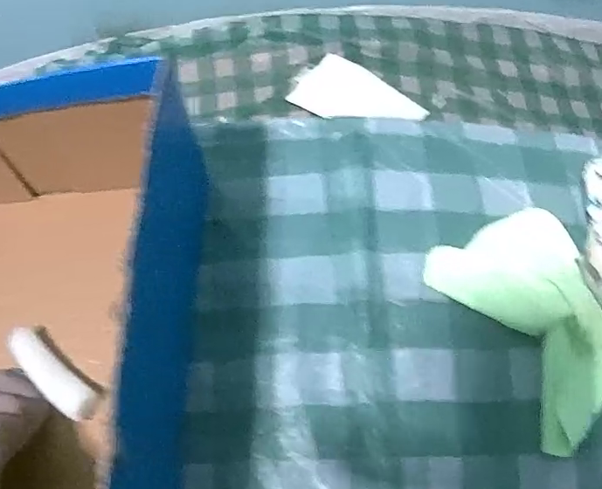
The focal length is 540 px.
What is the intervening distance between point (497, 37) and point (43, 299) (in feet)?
2.740

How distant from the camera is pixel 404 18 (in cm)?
83.9

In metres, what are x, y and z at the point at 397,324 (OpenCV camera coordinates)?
(0.053, 0.043, 0.288)

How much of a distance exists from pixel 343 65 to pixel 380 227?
569 mm

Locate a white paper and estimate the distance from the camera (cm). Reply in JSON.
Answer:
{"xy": [354, 91], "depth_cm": 79.4}

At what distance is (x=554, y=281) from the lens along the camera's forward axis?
0.933ft

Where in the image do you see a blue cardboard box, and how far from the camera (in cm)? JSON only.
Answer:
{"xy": [162, 361], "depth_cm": 22.4}

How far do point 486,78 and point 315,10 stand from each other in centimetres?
29.4

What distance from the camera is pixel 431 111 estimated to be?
0.787 m

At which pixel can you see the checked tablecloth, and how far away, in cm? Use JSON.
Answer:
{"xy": [367, 431], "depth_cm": 26.0}

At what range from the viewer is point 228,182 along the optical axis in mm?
338

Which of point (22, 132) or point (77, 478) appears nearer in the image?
point (77, 478)

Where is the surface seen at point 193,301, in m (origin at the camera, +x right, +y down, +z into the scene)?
(-0.059, 0.031, 0.292)

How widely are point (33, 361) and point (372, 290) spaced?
0.196 metres

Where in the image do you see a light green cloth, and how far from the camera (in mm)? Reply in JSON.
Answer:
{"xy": [533, 292], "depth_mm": 284}

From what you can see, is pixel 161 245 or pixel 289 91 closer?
pixel 161 245

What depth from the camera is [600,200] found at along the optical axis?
0.959ft

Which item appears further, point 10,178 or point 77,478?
point 10,178

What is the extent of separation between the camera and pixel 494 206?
32.5 centimetres

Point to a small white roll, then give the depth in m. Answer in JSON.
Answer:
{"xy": [57, 370], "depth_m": 0.268}

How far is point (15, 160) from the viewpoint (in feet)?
1.001

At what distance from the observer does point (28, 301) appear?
11.96 inches
